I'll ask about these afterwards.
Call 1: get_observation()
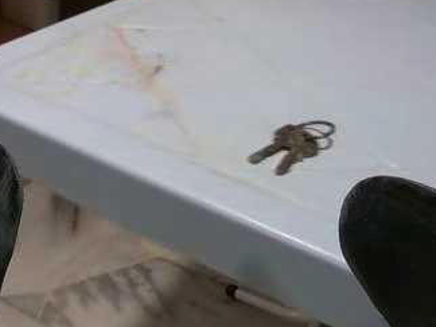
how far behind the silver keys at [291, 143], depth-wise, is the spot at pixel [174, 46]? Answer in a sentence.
Behind the silver keys at [291, 143], at a greater camera distance, sits the spot at pixel [174, 46], by 109 millimeters.
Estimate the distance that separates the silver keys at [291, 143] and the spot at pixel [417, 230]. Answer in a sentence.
The distance of the silver keys at [291, 143] from the spot at pixel [417, 230] is about 258 millimeters.
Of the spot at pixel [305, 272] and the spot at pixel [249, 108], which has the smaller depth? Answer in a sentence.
Between the spot at pixel [305, 272] and the spot at pixel [249, 108], the one more in the foreground is the spot at pixel [305, 272].
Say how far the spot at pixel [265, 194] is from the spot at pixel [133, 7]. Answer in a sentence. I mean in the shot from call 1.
A straight line from the spot at pixel [265, 194] to the spot at pixel [133, 7] would be 294 millimeters long.
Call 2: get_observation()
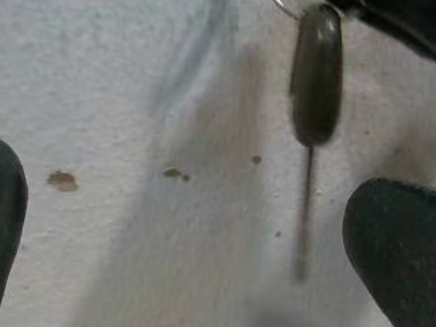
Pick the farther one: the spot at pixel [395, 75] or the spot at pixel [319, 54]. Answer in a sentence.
Given the spot at pixel [395, 75] and the spot at pixel [319, 54], the farther one from the lens is the spot at pixel [395, 75].
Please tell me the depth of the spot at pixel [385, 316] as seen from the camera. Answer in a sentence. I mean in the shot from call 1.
The camera depth at the spot at pixel [385, 316] is 97 millimeters.
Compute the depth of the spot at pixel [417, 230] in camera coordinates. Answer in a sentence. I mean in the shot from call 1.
The distance between the camera and the spot at pixel [417, 230] comes out to 86 millimeters.
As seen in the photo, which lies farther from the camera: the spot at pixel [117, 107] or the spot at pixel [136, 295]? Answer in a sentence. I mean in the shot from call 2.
Checking the spot at pixel [117, 107] against the spot at pixel [136, 295], the farther from the camera turns out to be the spot at pixel [136, 295].
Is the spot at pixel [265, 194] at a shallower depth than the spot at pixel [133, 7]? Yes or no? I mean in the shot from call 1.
Yes
